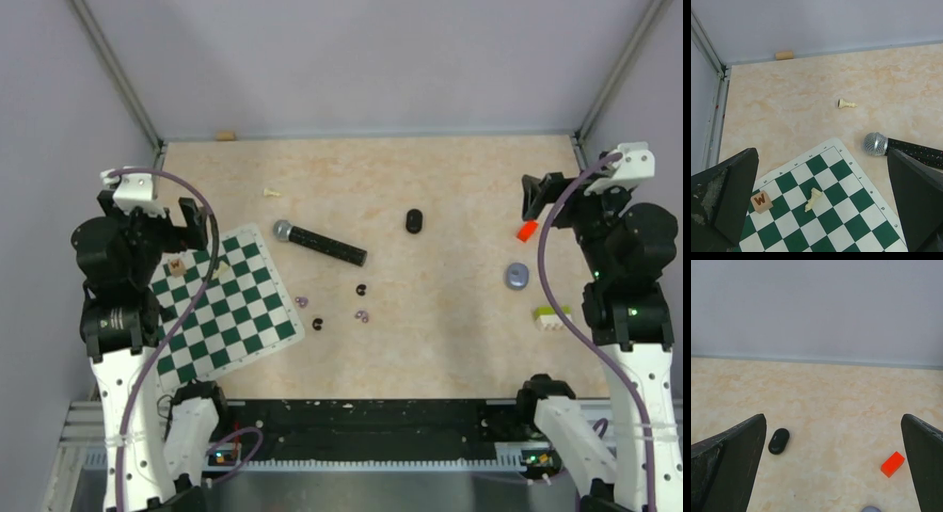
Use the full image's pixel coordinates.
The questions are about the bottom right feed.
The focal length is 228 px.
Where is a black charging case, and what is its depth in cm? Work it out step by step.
Location: (779, 441)
Edge pixels: (773, 454), (785, 428)
Span in the image = sqrt((785 - 773)^2 + (454 - 428)^2) = 29 px
Actual span: about 6.5 cm
Distance = focal length * actual span / span in the image = 228 * 6.5 / 29 = 51.1 cm
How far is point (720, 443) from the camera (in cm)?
9.1
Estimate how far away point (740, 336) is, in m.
0.73
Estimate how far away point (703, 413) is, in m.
0.61
